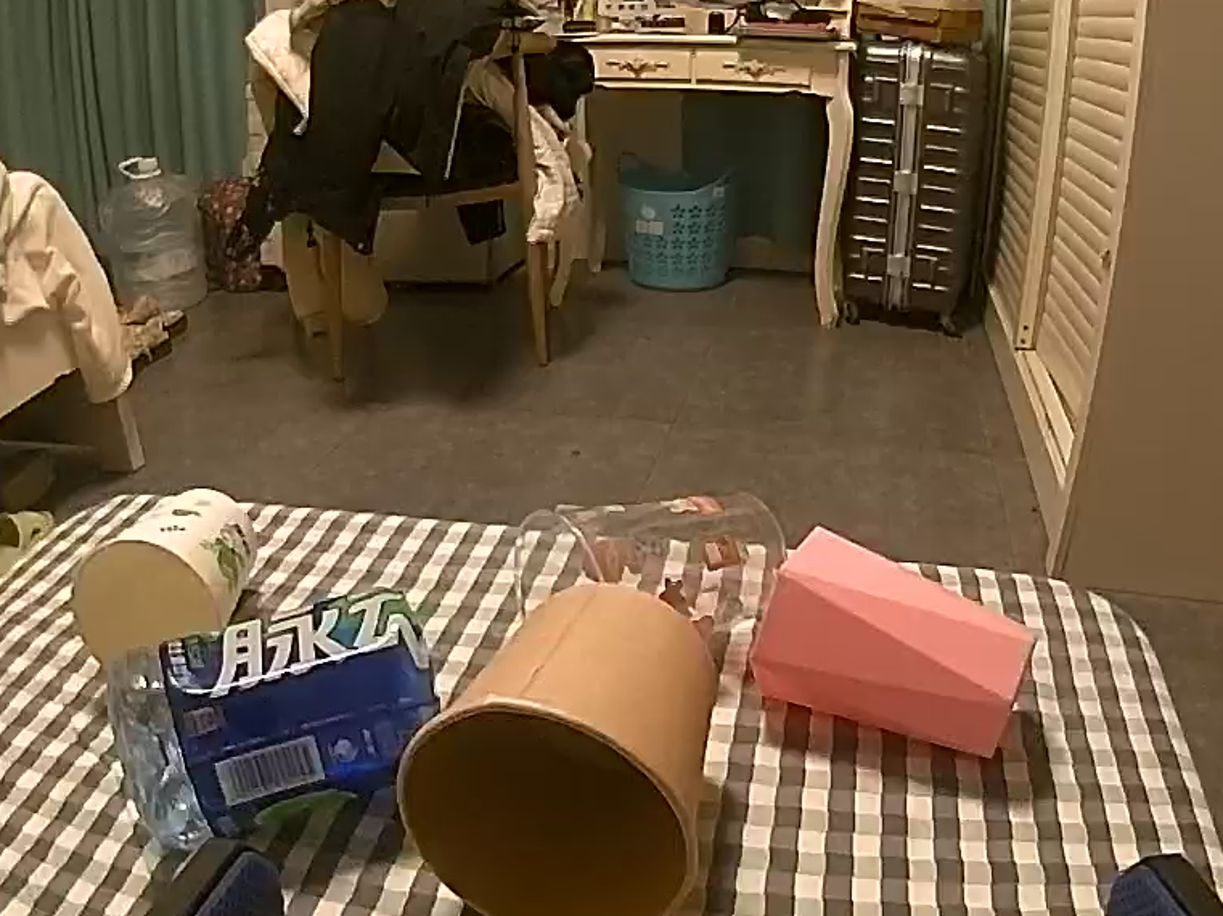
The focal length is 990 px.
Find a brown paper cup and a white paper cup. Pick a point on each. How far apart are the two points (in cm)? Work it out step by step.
Brown paper cup: at (552, 789), depth ≈ 32.9 cm
White paper cup: at (167, 579), depth ≈ 35.3 cm
Gap in the image plane ≈ 17.5 cm
Depth gap = 35.3 − 32.9 = 2.4 cm
Straight-line distance = √(gap in the image plane² + depth gap²) = √(17.5² + 2.4²) = 17.7 cm
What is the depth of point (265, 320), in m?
2.420
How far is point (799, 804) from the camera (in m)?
0.342
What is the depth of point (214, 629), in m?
0.364
